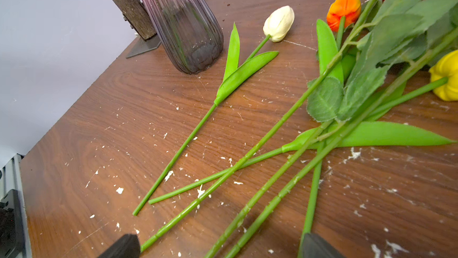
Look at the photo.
Distance from the claw tips to the orange tulip located at (346, 6) is estimated at 27 cm.
Projected onto the approach axis, the distance from the fingertips to the leafy rose stem located at (289, 187) comes to 6 cm.
Aligning the TCP with the leafy rose stem located at (289, 187) requires a shift to the right.
